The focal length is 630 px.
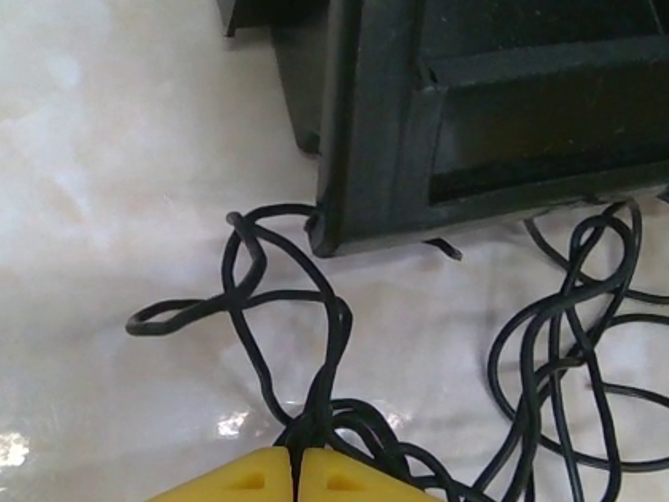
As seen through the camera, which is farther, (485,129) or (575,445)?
(575,445)

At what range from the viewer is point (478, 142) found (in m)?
0.092

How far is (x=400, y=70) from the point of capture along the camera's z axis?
0.248 feet

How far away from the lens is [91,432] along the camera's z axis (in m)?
0.100

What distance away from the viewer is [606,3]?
15.7cm

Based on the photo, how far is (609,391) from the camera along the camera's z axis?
0.131 m

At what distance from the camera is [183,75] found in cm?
12.1

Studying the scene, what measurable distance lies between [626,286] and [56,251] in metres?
0.116

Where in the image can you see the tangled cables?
(341,322)

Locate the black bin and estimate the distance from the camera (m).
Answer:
(540, 59), 0.092 m

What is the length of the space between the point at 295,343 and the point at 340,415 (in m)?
0.016

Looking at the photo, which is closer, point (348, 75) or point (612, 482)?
point (348, 75)

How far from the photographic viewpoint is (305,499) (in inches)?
2.93

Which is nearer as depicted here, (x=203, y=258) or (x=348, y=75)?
(x=348, y=75)

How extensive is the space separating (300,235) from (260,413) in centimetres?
3.4

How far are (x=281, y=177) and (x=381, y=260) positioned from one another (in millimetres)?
25

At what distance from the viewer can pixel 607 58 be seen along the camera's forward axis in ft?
0.313

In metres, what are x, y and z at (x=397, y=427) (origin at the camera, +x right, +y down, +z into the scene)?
(0.011, 0.033, 0.116)

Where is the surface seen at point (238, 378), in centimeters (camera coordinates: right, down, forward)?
(-1.7, 2.2, 11.0)
